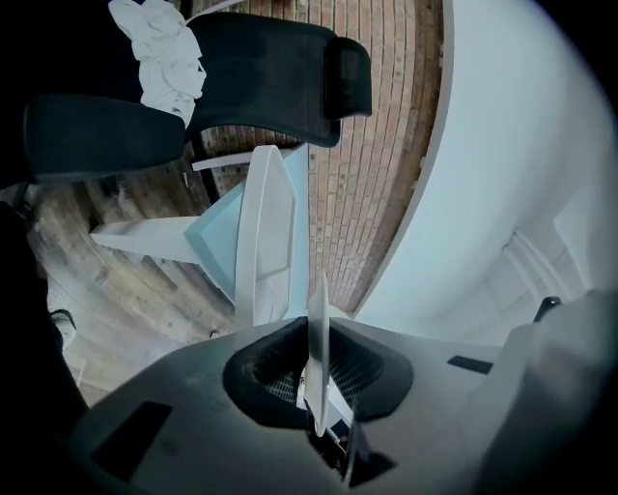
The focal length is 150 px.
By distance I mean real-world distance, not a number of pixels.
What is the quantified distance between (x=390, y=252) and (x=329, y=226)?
1.838 ft

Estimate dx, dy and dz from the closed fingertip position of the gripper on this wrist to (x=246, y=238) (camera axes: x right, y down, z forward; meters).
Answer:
(-0.089, -0.064, 0.061)

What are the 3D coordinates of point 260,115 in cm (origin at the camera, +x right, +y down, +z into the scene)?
(-15.1, -38.4, 32.6)

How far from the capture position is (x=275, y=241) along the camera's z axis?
28.8 cm

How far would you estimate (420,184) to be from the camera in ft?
2.376

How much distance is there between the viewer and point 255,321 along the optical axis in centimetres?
17.6

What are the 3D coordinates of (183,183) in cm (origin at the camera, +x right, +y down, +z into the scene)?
(-81.8, -41.0, 71.1)

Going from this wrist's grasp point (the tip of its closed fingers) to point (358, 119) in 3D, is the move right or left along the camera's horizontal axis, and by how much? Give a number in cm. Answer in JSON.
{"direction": "right", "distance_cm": 23.6}

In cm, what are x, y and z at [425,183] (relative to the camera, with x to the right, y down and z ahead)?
(65.2, -36.9, 67.7)

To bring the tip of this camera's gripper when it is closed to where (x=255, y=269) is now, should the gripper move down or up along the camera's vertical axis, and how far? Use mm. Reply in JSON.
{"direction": "up", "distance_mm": 26}

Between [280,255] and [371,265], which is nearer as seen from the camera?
[280,255]

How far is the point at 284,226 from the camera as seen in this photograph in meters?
0.347

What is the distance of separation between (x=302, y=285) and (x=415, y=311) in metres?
1.967

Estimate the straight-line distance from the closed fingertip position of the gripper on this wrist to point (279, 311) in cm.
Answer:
23.6

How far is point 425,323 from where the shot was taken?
1.956 metres

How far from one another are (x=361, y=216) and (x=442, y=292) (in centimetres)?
155.2

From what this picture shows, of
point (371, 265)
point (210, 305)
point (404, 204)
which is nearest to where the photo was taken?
point (404, 204)

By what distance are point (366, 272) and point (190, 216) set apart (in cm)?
159.5

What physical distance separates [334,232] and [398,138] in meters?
0.765

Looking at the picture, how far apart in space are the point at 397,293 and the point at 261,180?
1762 millimetres

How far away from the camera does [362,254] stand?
4.213ft

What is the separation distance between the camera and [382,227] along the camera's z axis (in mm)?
1065

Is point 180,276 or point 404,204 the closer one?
point 180,276

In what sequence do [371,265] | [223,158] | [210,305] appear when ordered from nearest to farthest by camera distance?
[223,158]
[210,305]
[371,265]

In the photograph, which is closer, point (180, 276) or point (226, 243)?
point (226, 243)

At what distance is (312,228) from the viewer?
1.125m

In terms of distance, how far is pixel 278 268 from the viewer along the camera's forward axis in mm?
315
